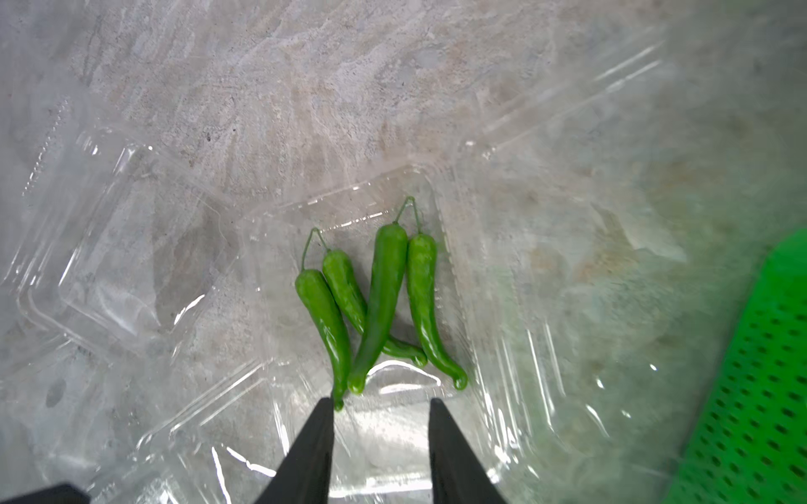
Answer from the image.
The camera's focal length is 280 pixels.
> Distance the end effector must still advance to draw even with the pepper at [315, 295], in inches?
4.2 inches
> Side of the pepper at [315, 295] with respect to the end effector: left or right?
Left
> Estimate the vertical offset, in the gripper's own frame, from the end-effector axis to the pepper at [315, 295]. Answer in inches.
Down 1.1 inches
